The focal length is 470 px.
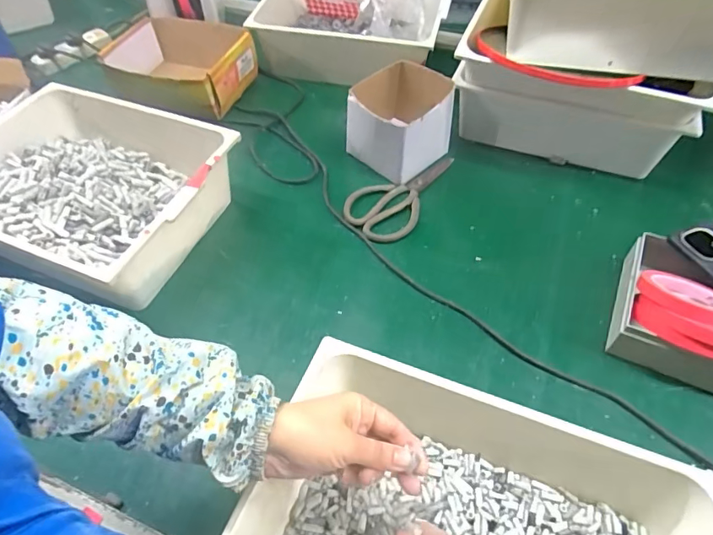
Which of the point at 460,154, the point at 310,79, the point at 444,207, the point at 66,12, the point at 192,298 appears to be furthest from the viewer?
the point at 66,12

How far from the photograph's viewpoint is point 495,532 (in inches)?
17.49

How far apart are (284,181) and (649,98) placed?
1.745 feet

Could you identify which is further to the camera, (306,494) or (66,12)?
(66,12)

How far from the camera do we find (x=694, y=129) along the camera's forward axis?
64.1 cm

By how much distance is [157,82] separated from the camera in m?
0.84

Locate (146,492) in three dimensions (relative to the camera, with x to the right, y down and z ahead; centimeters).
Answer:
(-21.7, 23.1, 49.0)

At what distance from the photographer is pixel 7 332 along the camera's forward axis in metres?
0.29

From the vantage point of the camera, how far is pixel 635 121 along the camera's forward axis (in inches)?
26.10

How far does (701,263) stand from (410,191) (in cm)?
38.5

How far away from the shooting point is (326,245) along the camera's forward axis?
693 millimetres

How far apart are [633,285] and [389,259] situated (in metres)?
0.30

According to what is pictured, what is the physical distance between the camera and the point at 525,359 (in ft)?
1.88

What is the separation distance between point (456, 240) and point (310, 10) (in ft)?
2.40

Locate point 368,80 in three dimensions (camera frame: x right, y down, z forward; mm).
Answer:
(19, -312, 770)

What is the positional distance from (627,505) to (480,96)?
1.856 feet

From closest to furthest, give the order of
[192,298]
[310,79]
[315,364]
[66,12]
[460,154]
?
[315,364], [192,298], [460,154], [310,79], [66,12]

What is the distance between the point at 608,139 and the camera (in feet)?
2.31

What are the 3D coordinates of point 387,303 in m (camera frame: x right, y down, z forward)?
(0.040, 0.046, 0.623)

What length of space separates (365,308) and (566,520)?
1.011ft

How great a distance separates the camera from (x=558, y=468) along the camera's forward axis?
0.45 meters

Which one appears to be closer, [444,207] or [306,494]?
[306,494]

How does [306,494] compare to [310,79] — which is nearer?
[306,494]
